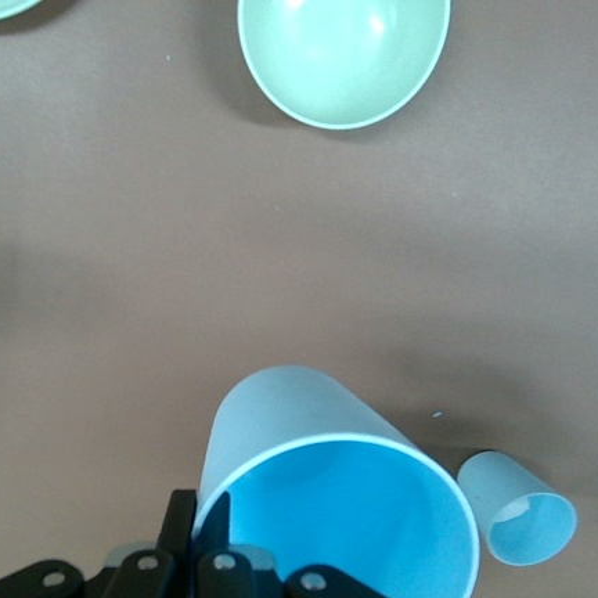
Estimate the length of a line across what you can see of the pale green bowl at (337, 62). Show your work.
Actual size ≈ 12.2 cm
Edges: (248, 65), (435, 65)
Apparent size = 435 - 248 = 187 px
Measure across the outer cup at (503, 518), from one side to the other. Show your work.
Actual size ≈ 7.2 cm
Edges: (486, 543), (535, 476)
Apparent size = sqrt((535 - 486)^2 + (543 - 476)^2) = 83 px
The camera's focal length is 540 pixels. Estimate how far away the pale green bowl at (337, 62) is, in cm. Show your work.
Distance = focal length * actual size / apparent size = 540 * 12.2 / 187 = 35.2 cm
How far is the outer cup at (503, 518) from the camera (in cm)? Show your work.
Distance = focal length * actual size / apparent size = 540 * 7.2 / 83 = 46.8 cm
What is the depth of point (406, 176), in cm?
42.5
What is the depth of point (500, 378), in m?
0.49
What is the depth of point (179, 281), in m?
0.44
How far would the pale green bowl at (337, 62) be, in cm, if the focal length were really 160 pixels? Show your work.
Distance = focal length * actual size / apparent size = 160 * 12.2 / 187 = 10.4 cm
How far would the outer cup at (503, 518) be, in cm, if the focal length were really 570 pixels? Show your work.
Distance = focal length * actual size / apparent size = 570 * 7.2 / 83 = 49.4 cm
